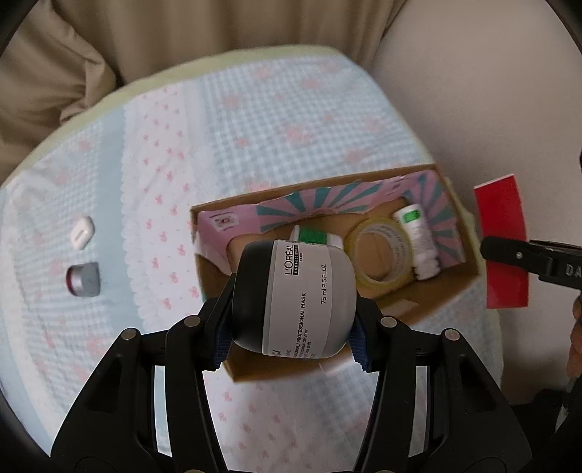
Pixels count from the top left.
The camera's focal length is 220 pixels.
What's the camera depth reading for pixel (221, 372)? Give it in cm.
That's 23.6 centimeters.
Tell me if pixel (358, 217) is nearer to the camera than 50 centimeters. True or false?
True
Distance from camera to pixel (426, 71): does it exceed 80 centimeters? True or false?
False
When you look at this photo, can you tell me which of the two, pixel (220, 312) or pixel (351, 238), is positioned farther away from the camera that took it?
That's pixel (351, 238).
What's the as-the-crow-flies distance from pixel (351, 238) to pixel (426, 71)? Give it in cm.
About 55.0 centimeters, straight-line.
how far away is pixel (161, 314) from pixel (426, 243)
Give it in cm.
Roughly 37.5 centimeters in a straight line.
